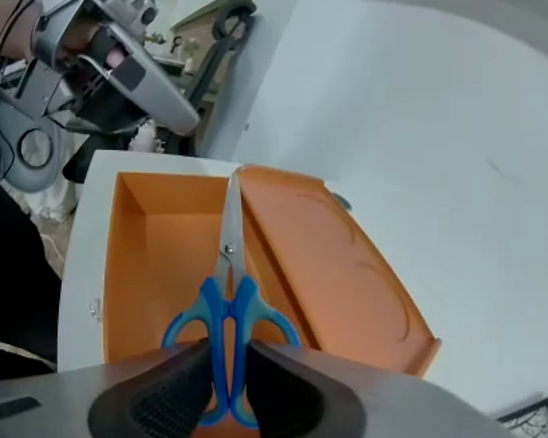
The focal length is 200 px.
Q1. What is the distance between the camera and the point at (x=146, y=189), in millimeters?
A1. 204 millimeters

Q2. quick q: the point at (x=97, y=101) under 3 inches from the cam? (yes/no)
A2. No

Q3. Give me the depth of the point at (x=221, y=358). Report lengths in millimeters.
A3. 93 millimeters

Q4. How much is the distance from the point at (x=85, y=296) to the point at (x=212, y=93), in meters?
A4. 1.152 meters

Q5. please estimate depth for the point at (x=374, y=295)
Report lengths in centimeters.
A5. 22.3 centimeters

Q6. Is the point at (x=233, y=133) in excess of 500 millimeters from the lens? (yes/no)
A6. Yes

